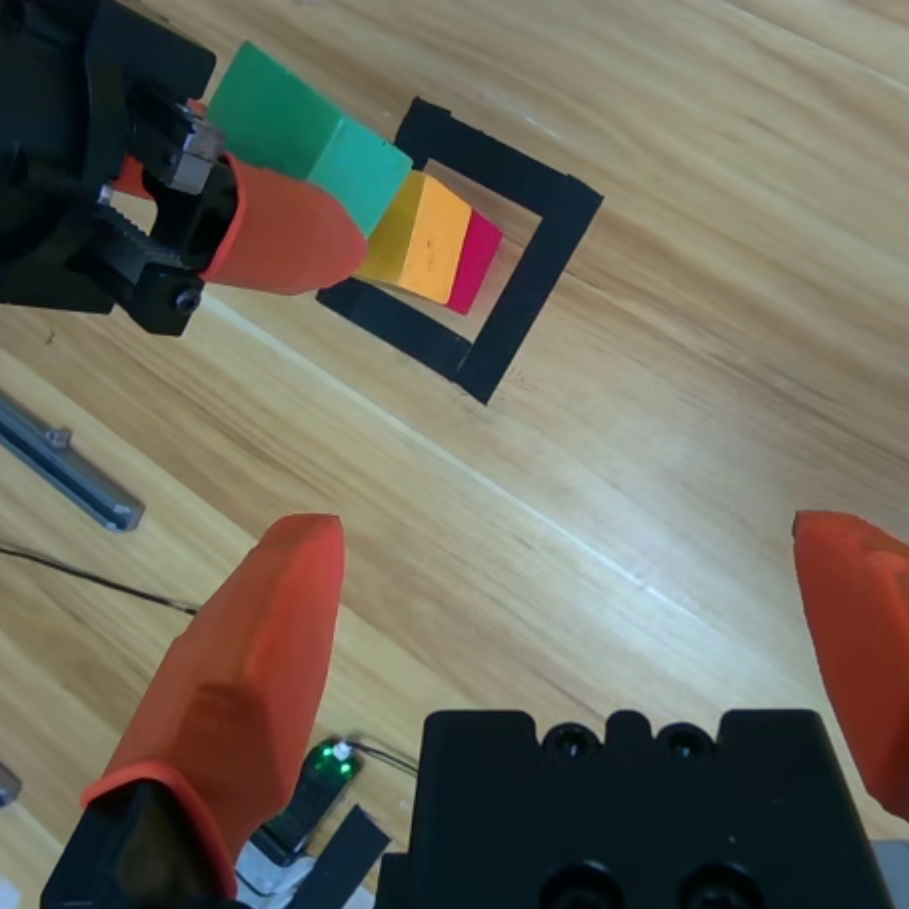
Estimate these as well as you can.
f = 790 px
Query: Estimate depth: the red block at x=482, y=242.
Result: ~32.4 cm
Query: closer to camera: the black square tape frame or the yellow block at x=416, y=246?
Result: The yellow block
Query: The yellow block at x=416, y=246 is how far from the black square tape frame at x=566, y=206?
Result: ~9.1 cm
